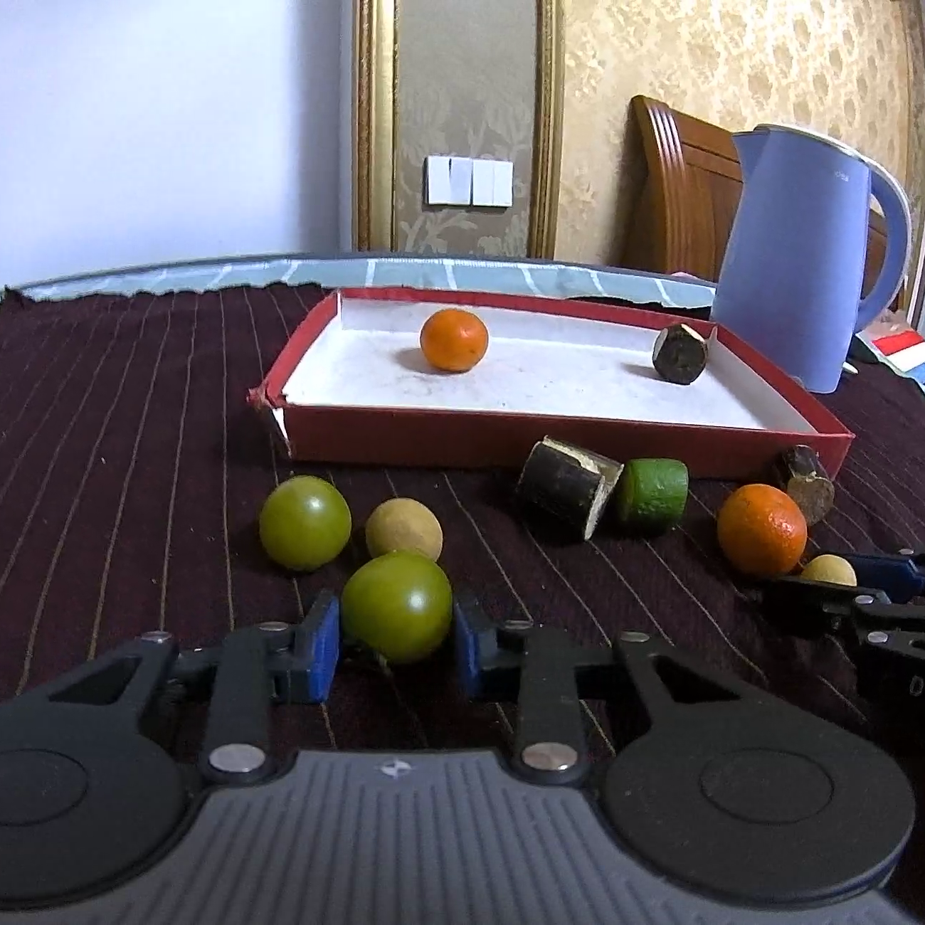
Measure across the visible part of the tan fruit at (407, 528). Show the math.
True size: about 2.8 cm
Edge pixels: (364, 526), (442, 530)
Size in pixels = sqrt((442 - 364)^2 + (530 - 526)^2) = 78 px
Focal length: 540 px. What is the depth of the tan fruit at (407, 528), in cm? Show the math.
Depth = focal length * true size / size in pixels = 540 * 2.8 / 78 = 19.4 cm
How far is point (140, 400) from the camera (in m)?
0.305
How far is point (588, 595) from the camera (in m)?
0.182
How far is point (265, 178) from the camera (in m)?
0.840
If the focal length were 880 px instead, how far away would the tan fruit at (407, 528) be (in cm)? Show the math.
Depth = focal length * true size / size in pixels = 880 * 2.8 / 78 = 31.6 cm
